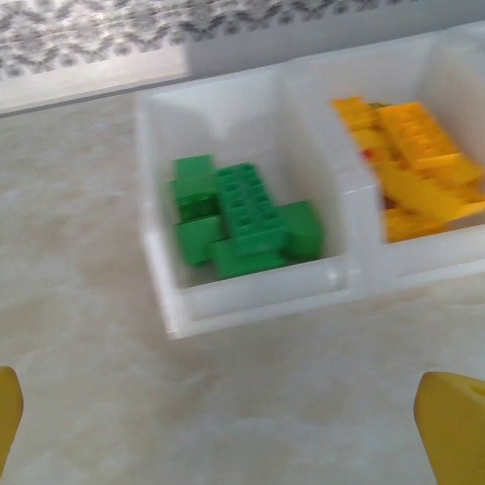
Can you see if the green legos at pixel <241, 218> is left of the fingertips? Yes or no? no
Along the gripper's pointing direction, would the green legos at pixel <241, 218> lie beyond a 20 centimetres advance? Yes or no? no
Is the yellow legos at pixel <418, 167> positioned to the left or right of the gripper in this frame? right
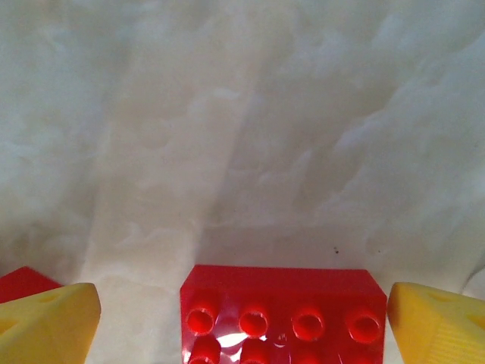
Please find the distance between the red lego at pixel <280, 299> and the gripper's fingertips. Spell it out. one centimetre
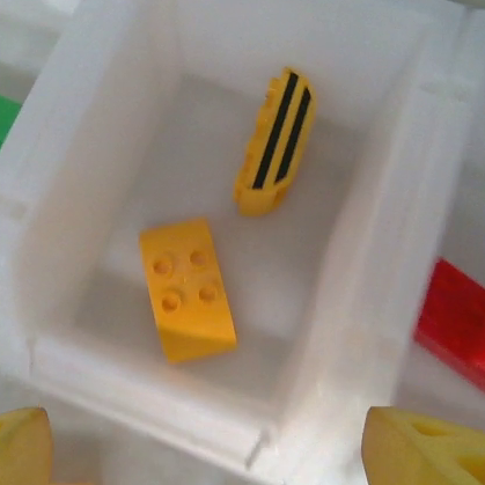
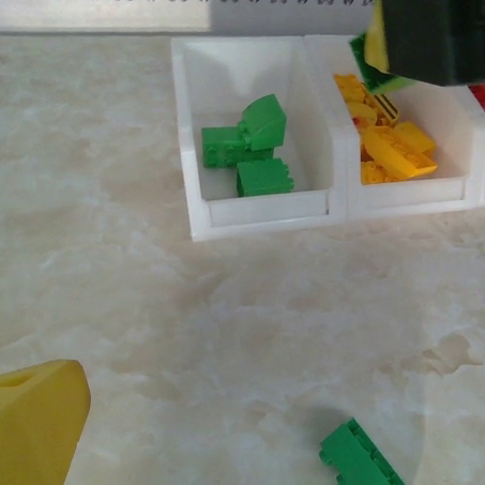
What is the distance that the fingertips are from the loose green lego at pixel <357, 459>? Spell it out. seventeen centimetres
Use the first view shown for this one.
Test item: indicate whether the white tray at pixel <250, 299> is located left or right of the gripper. right
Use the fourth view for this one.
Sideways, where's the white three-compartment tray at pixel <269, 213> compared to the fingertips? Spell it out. two centimetres to the left
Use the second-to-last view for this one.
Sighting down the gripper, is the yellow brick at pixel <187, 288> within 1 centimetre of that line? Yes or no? no
